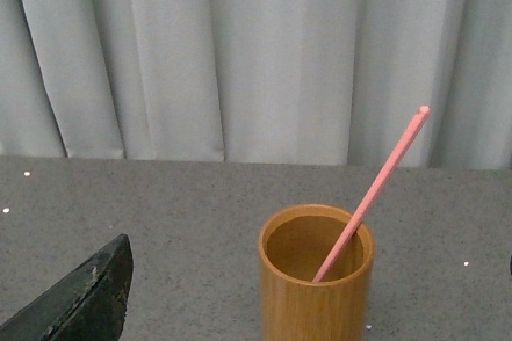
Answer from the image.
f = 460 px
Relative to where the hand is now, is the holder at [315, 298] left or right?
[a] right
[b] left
[a]
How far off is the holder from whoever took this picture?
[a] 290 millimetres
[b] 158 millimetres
[a]
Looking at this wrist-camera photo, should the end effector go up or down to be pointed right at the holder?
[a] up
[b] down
[b]
